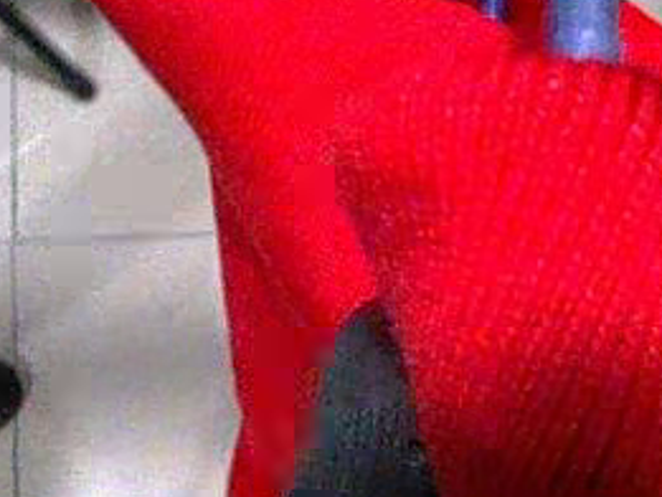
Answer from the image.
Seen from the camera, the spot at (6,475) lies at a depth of 81 cm.
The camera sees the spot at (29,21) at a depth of 96 cm.
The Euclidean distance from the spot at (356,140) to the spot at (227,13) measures 6 cm.
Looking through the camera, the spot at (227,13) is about 12 cm away.
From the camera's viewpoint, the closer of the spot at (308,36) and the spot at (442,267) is the spot at (442,267).
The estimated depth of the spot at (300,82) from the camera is 11 cm.
